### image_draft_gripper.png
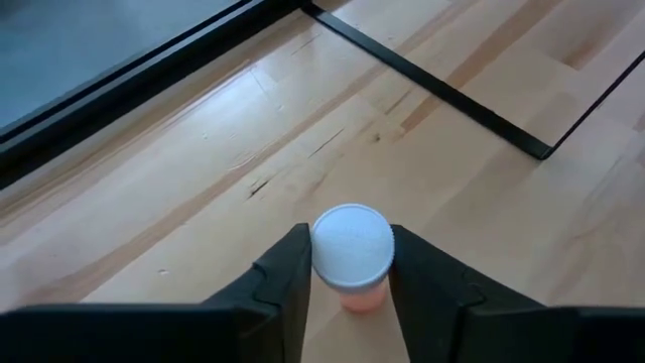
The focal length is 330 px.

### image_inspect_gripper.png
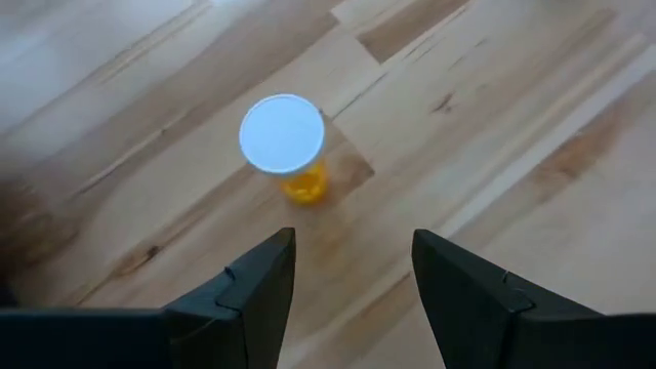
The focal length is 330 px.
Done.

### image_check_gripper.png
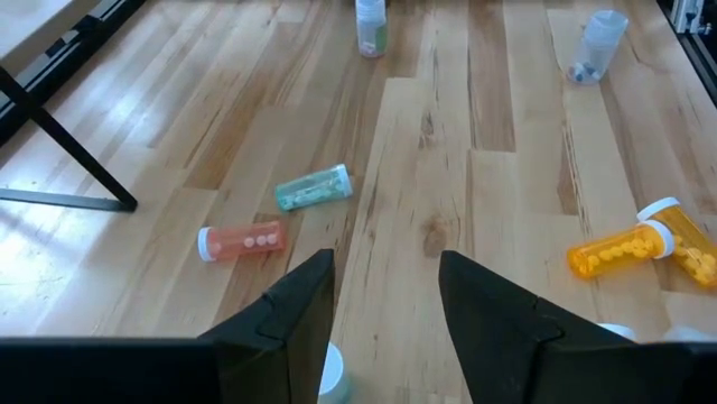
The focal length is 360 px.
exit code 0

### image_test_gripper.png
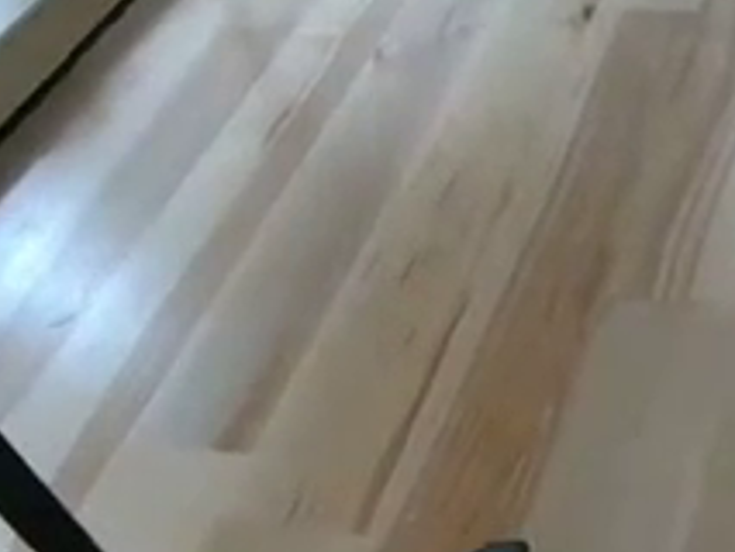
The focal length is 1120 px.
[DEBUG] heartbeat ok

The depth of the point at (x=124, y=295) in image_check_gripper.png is 10.9 inches.
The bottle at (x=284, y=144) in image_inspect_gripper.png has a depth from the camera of 3.9 inches.
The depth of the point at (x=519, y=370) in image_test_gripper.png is 13.0 inches.
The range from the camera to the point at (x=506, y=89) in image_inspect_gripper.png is 6.5 inches.
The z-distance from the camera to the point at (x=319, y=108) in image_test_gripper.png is 18.5 inches.
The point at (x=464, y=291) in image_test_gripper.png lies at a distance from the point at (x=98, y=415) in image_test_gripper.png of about 4.6 inches.
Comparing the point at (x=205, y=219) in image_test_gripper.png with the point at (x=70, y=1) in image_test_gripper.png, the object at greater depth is the point at (x=205, y=219) in image_test_gripper.png.
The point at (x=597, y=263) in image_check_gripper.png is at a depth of 9.8 inches.
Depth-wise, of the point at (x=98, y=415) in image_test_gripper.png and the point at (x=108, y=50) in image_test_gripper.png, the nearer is the point at (x=98, y=415) in image_test_gripper.png.
